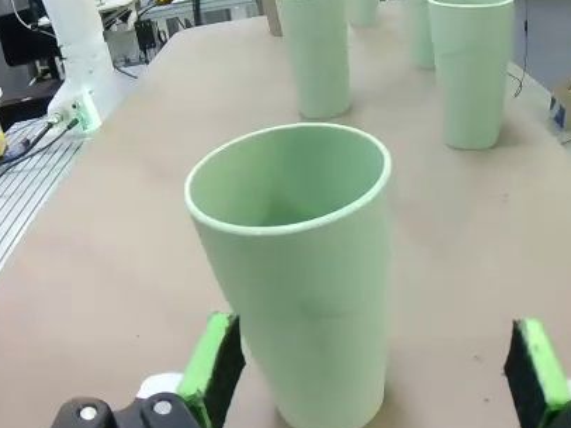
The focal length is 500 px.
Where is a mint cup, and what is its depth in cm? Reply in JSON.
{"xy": [287, 203], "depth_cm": 26.4}
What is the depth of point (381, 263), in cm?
21.6
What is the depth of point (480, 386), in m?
0.288
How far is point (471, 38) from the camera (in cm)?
46.4
